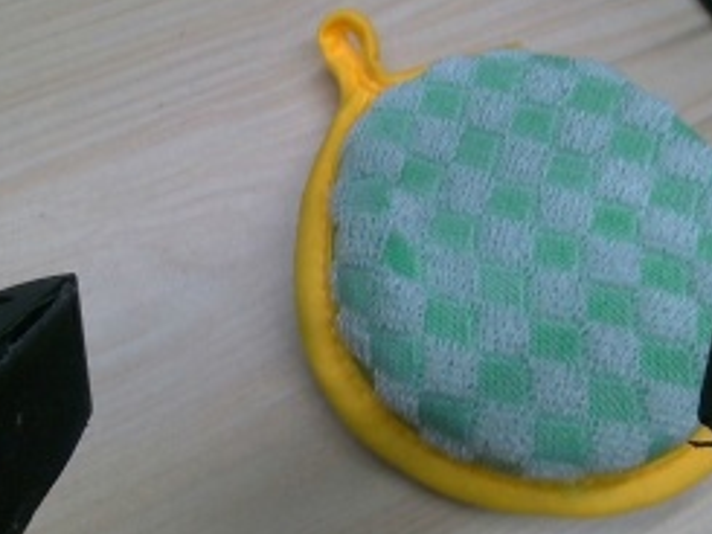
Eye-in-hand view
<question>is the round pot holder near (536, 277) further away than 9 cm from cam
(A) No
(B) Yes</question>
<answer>(B) Yes</answer>
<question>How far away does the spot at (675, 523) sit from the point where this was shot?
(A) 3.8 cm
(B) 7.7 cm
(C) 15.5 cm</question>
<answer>(C) 15.5 cm</answer>
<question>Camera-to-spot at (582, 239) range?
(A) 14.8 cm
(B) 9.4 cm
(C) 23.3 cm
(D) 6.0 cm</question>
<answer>(A) 14.8 cm</answer>
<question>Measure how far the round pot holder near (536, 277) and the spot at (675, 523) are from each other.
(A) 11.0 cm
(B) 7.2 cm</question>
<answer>(B) 7.2 cm</answer>
